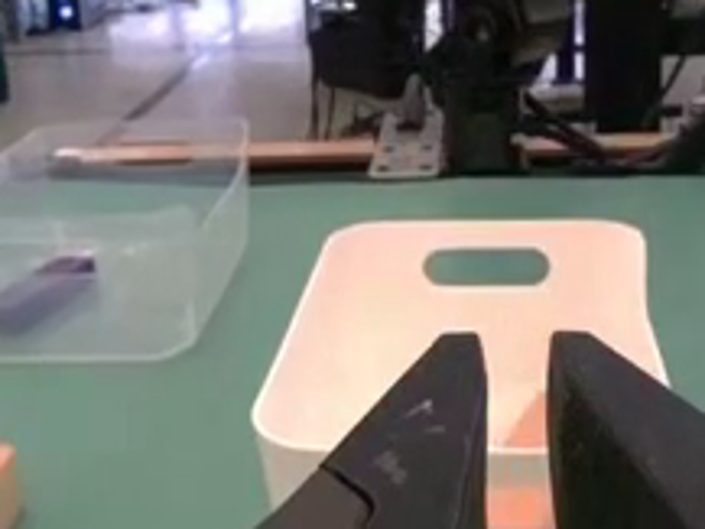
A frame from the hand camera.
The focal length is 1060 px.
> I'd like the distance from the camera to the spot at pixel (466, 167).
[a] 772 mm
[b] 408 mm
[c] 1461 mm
[a]
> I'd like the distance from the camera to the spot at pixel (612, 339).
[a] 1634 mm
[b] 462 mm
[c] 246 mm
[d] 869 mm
[b]
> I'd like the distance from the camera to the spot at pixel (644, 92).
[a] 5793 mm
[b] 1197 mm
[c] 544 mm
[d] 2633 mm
[b]
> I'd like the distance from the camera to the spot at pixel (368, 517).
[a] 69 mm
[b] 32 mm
[a]
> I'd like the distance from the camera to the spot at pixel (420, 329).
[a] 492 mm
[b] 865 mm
[a]
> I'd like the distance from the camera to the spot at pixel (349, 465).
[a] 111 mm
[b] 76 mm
[b]
